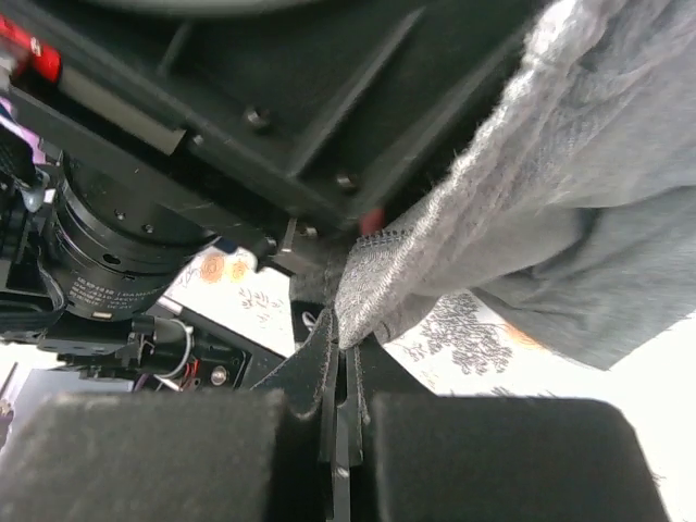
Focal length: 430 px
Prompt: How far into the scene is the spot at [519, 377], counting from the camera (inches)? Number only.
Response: 13.2

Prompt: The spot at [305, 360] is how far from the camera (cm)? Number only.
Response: 9.7

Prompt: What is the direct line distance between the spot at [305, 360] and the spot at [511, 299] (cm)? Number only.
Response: 26.3

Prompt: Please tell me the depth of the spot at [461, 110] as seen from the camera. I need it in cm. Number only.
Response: 10.5

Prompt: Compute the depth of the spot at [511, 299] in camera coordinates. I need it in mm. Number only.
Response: 324

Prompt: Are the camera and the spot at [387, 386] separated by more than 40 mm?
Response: yes

